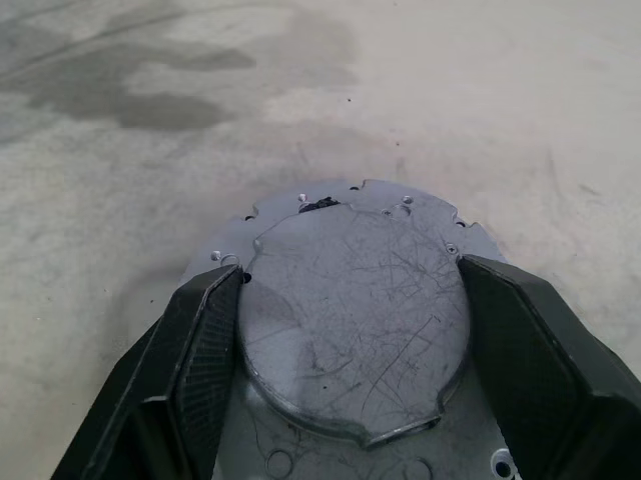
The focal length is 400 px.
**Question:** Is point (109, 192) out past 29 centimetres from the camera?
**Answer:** no

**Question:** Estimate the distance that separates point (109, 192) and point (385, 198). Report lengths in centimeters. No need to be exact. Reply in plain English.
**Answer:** A straight line from point (109, 192) to point (385, 198) would be 12 centimetres long.

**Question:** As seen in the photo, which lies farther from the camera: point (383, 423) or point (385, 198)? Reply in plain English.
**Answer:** Between point (383, 423) and point (385, 198), the object deeper in the scene is point (385, 198).

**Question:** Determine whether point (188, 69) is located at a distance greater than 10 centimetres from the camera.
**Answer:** yes

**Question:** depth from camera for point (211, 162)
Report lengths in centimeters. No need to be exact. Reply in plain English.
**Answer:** Point (211, 162) lies at roughly 17 centimetres from the camera.

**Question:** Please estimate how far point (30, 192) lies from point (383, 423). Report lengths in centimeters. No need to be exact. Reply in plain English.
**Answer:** distance from point (30, 192) to point (383, 423) is roughly 17 centimetres

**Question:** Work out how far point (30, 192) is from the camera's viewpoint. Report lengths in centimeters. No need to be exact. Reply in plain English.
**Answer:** Relative to the camera, point (30, 192) sits at a depth of 16 centimetres.

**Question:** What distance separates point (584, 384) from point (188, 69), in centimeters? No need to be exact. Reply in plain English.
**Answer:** A string stretched from point (584, 384) to point (188, 69) would measure 22 centimetres.

